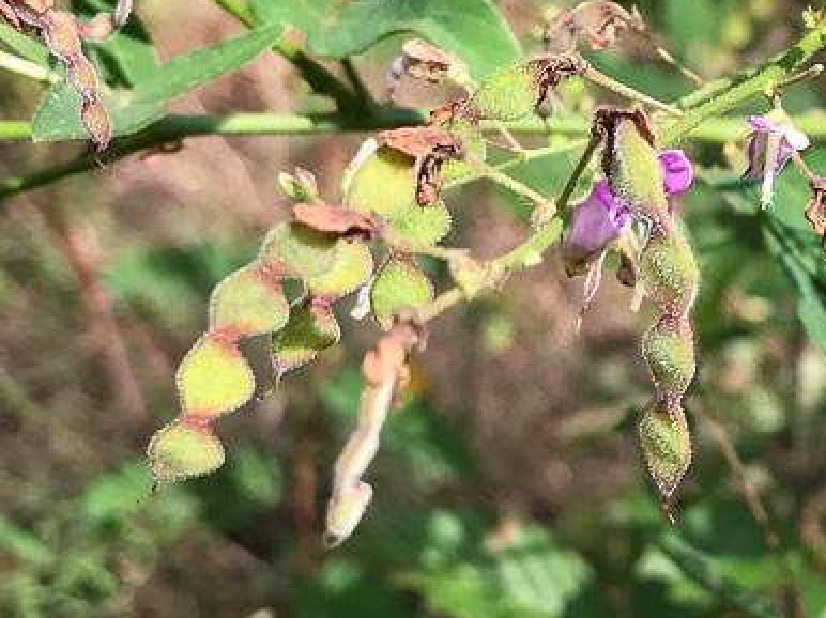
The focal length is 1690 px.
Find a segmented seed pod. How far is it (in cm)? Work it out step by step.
Pixel: (660, 287)
Endpoints: (634, 112), (672, 518)
Apparent span = sqrt((672 - 634)^2 + (518 - 112)^2) = 408 px
Real span ≈ 2.7 cm
Distance from the camera = focal length * real span / apparent span = 1690 * 2.7 / 408 = 11.2 cm
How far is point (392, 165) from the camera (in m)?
0.12
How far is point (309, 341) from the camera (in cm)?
11.8
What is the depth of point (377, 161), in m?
0.12
